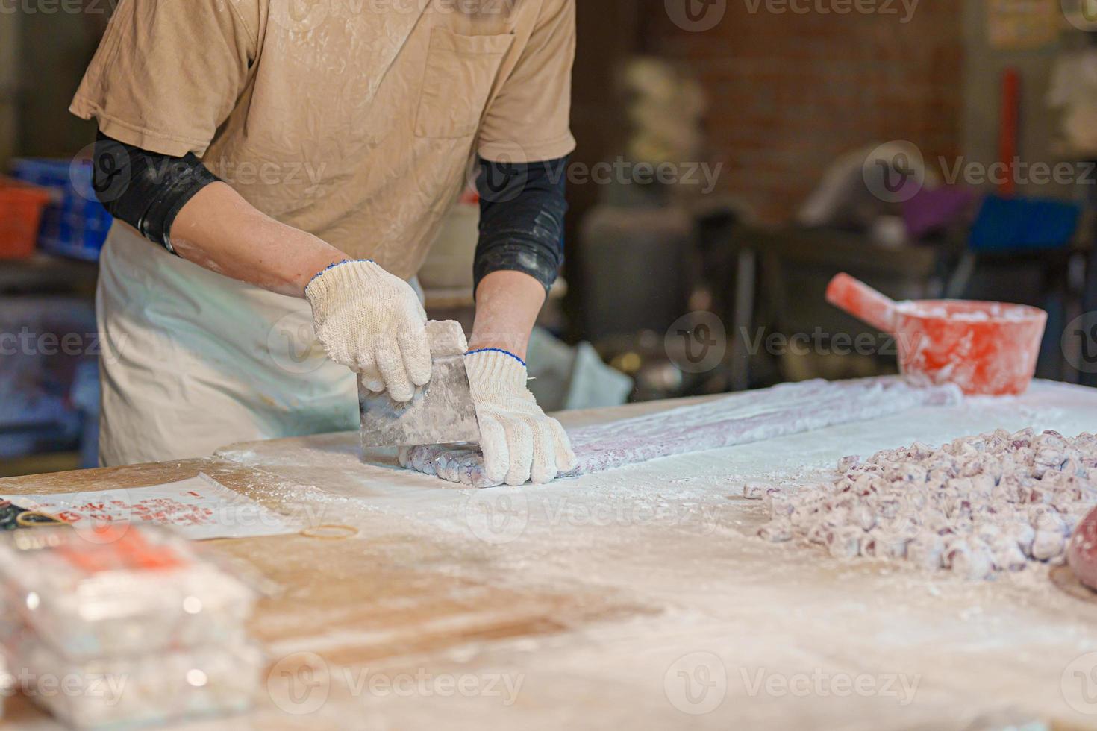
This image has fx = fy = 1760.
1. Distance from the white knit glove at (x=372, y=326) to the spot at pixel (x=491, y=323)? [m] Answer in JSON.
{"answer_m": 0.25}
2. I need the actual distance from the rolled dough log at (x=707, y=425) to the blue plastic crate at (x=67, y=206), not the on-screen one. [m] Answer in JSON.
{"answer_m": 1.51}
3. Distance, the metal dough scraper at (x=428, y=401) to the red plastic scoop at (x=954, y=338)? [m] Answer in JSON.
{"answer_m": 0.80}
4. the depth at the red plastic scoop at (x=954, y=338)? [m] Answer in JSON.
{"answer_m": 2.35}
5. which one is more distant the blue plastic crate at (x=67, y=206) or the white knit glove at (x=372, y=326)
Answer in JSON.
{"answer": "blue plastic crate"}
